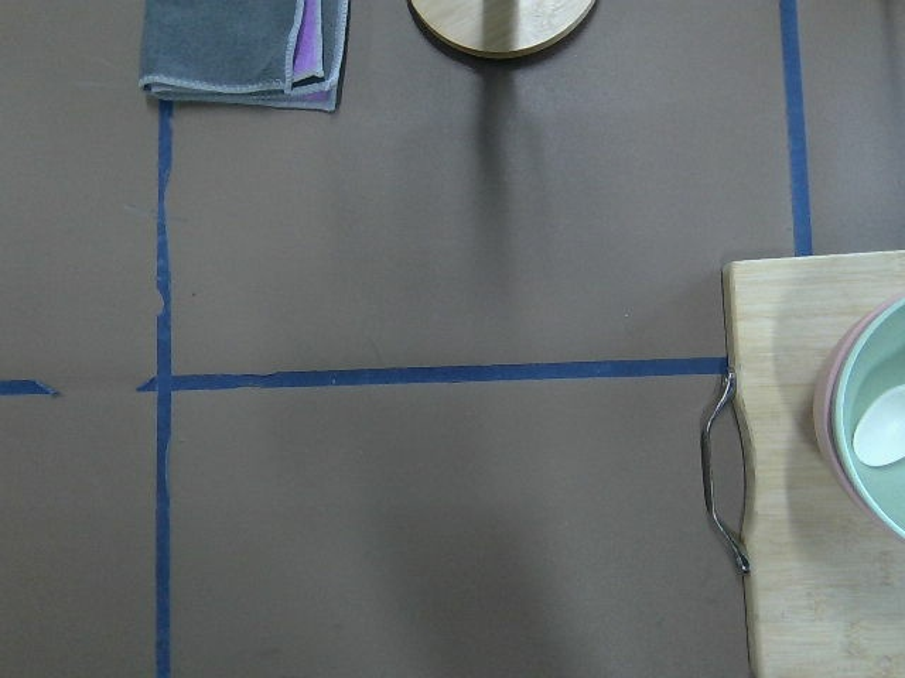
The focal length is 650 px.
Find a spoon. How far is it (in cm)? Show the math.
Position in the image: (878, 441)
Endpoints: (878, 397), (878, 465)
Span in the image = 465 - 397 = 68 px
Physical span ≈ 3.6 cm
Depth = focal length * physical span / span in the image = 650 * 3.6 / 68 = 34.4 cm
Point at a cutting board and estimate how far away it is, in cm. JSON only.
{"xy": [825, 585], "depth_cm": 36.4}
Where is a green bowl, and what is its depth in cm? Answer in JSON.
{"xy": [871, 370], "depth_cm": 34.3}
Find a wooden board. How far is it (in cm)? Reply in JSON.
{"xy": [498, 28], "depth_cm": 40.5}
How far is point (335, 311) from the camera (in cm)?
41.8
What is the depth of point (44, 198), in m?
0.443
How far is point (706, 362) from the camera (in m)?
0.392
